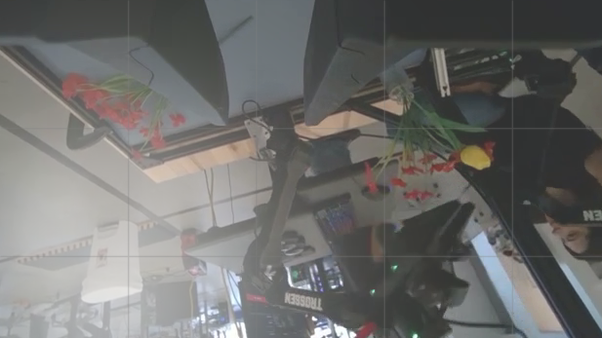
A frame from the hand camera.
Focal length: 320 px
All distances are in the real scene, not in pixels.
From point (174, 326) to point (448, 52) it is 531 cm.
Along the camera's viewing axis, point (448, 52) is 75 cm out.
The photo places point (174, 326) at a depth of 474 cm.
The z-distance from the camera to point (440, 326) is 44 cm.
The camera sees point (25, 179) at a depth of 208 cm.
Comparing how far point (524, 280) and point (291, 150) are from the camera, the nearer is point (291, 150).
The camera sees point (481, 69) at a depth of 79 cm.
